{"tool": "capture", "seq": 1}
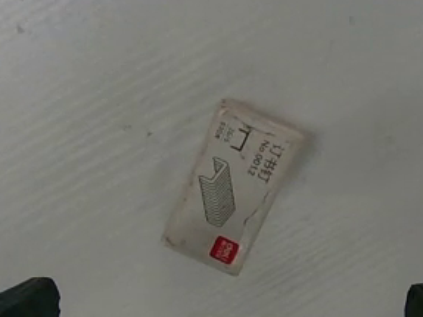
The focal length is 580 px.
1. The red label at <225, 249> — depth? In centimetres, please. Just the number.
20
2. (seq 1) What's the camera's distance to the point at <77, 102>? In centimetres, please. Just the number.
20
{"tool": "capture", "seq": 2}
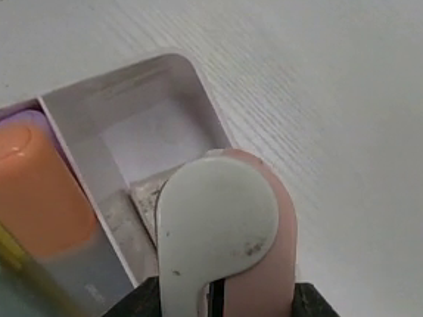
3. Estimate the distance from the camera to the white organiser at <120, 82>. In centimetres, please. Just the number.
20
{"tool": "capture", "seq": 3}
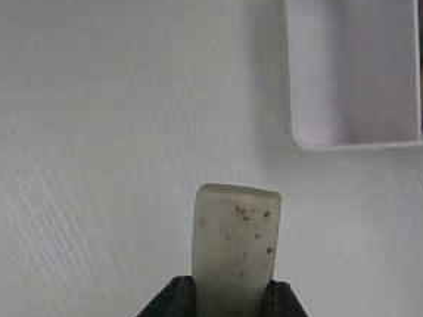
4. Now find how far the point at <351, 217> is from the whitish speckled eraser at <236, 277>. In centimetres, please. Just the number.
19
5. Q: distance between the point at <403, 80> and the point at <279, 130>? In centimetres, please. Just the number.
9
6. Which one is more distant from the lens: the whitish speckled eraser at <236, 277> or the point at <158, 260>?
point at <158, 260>
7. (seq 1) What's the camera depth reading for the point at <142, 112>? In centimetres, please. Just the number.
20
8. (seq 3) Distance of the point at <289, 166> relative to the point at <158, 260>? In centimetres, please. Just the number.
9
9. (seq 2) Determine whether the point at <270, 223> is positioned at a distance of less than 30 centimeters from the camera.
yep
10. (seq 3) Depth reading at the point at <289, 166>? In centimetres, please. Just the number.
31
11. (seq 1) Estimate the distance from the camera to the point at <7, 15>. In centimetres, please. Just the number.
20
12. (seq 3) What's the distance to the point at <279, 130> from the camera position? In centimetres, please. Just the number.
32
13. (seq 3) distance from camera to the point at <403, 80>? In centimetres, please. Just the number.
24
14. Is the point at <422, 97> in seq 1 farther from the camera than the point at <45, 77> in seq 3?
nope
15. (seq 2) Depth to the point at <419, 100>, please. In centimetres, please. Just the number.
27
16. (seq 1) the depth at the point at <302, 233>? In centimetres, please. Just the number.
21
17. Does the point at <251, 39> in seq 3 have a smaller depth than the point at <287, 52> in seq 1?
nope
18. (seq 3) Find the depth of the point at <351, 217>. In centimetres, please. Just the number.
31
